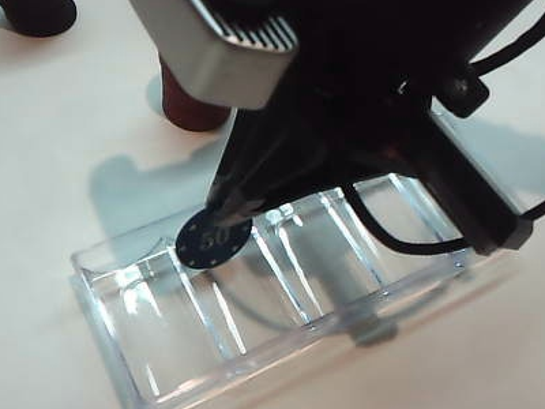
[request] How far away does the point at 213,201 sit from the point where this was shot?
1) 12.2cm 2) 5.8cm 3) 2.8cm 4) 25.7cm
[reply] 4
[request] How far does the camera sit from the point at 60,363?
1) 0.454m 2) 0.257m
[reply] 2
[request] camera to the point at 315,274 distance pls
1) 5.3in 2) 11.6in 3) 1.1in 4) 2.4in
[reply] 2
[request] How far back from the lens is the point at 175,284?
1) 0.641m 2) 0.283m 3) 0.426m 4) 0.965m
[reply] 2
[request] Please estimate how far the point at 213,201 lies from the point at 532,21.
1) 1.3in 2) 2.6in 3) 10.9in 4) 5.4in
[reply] 3
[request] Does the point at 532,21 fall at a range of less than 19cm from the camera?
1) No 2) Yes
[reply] 1
